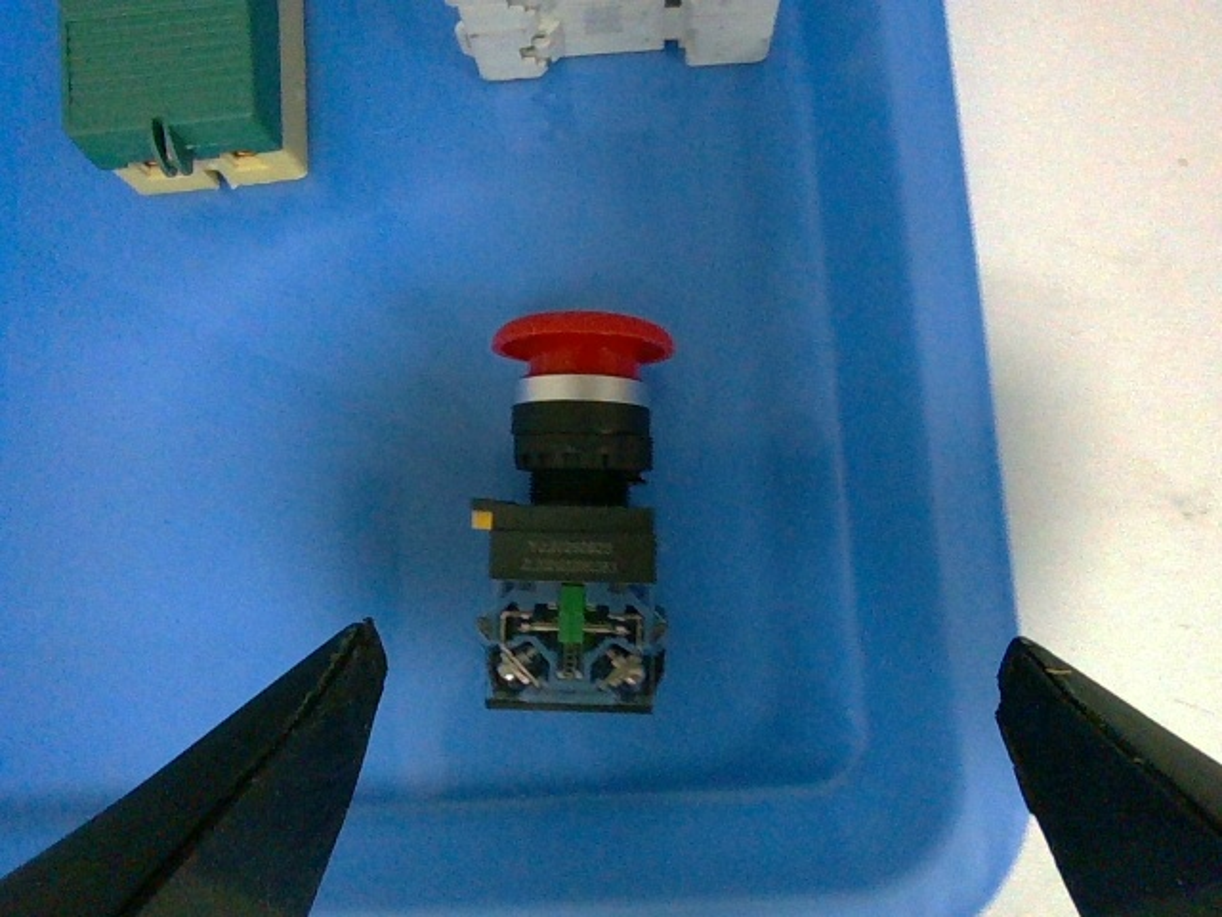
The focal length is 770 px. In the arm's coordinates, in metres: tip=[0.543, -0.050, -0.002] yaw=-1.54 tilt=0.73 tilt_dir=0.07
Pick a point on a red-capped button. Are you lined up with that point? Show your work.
Red-capped button: at (575, 526)
Spot straight below the gripper: (662, 629)
Gap right in the picture ≈ -0.016 m
Gap up in the picture ≈ 0.020 m
Picture right, in the arm's axes = (cos(yaw), sin(yaw)) = (cos(-1.54), sin(-1.54)) = (0.031, -1.000)
Picture up, in the arm's axes = (-sin(yaw), cos(yaw)) = (1.000, 0.031)
Move = gap right × picture right + gap up × picture up = -0.016 × (0.031, -1.000) + 0.020 × (1.000, 0.031) = (0.020, 0.017) m
New position = tip + move = (0.543, -0.050) + (0.020, 0.017) = (0.563, -0.033) m
Length of the move = √(0.020² + 0.017²) = 0.026 m
Lined up (within 0.02 m)? 0.026 ≥ 0.02, so no
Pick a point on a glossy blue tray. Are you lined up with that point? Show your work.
Glossy blue tray: at (841, 287)
Spot straight below the gripper: (662, 629)
Gap right in the picture ≈ 0.042 m
Gap up in the picture ≈ 0.079 m
Picture right, in the arm's axes = (cos(yaw), sin(yaw)) = (cos(-1.54), sin(-1.54)) = (0.031, -1.000)
Picture up, in the arm's axes = (-sin(yaw), cos(yaw)) = (1.000, 0.031)
Move = gap right × picture right + gap up × picture up = 0.042 × (0.031, -1.000) + 0.079 × (1.000, 0.031) = (0.080, -0.040) m
New position = tip + move = (0.543, -0.050) + (0.080, -0.040) = (0.623, -0.090) m
Length of the move = √(0.080² + (-0.040)²) = 0.089 m
Lined up (within 0.02 m)? 0.089 ≥ 0.02, so no
